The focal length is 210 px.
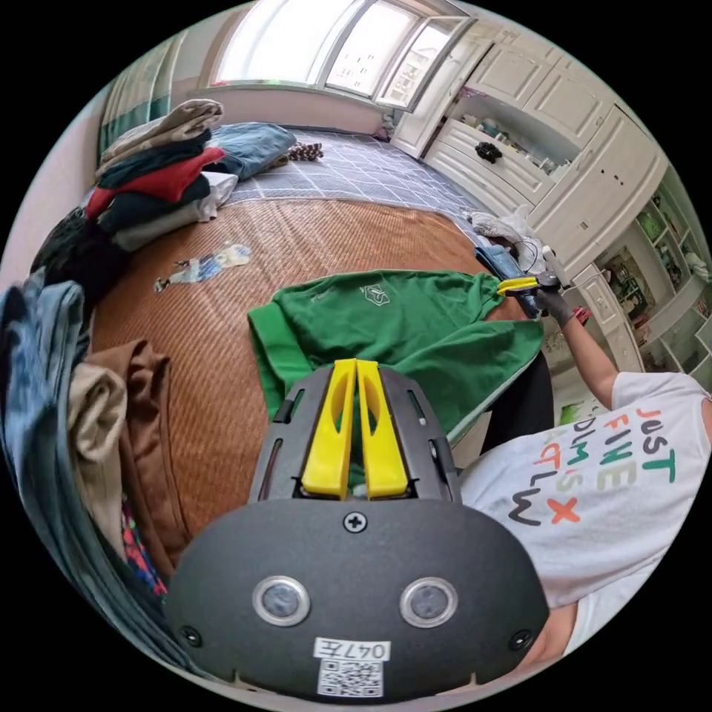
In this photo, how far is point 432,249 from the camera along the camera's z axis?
961 mm

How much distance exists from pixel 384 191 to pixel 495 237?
109.1cm

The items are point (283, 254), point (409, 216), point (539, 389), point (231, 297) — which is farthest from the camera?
point (409, 216)

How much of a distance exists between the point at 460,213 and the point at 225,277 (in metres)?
2.157

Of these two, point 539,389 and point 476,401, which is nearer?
point 476,401

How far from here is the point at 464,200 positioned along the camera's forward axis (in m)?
1.903

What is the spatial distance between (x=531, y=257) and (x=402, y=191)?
1.395m

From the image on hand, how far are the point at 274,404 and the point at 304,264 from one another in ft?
1.431

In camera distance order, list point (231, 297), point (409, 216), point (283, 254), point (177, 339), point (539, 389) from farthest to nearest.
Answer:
point (409, 216)
point (539, 389)
point (283, 254)
point (231, 297)
point (177, 339)

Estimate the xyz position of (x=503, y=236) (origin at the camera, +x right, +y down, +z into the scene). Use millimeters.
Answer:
(1321, -1130, 1415)

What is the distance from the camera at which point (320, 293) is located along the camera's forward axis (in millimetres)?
516

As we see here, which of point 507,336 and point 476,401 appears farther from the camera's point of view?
point 507,336

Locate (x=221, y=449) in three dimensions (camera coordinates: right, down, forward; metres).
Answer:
(-0.245, 0.157, 0.310)

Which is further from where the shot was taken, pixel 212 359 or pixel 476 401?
pixel 476 401

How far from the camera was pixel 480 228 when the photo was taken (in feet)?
4.712

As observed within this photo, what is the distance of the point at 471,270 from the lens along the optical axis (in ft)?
3.385

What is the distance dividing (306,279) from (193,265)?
34.6cm

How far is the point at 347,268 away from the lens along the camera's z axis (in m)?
0.646

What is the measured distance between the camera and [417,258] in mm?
848

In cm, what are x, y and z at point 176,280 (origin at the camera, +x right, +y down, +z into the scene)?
(-48.8, -21.9, 41.2)

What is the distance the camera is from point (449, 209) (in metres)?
1.523

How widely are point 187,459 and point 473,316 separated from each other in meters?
0.991

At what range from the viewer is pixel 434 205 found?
55.49 inches
